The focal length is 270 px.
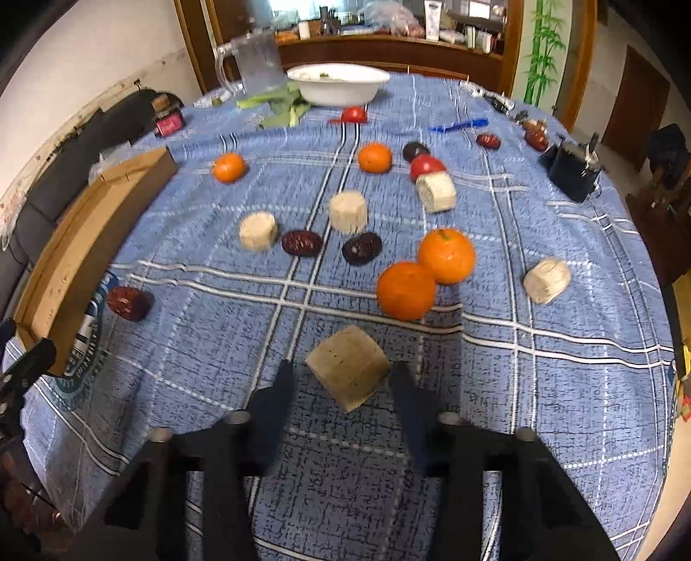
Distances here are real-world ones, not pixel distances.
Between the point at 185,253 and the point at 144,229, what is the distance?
0.310 ft

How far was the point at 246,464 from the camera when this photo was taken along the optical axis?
0.06 m

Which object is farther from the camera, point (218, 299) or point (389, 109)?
point (389, 109)

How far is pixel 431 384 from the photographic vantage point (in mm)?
129

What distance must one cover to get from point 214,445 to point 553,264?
0.20m

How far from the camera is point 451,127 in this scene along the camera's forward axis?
0.27 m

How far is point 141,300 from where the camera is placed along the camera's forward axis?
6.25 inches

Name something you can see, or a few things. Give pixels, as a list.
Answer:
- black clip (575, 170)

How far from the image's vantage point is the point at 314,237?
17.1 cm

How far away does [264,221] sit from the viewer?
0.18 metres

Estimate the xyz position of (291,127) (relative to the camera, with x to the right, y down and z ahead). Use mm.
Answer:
(-62, -210, 274)

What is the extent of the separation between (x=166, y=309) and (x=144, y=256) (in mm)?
80

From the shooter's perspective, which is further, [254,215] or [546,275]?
[254,215]

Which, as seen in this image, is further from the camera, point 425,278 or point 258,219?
point 258,219

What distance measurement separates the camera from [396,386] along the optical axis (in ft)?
0.32

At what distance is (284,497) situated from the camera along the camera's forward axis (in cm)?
10.4

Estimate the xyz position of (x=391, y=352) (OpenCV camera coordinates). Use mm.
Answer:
(28, 30, 141)

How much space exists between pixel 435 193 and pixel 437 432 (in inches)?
6.28
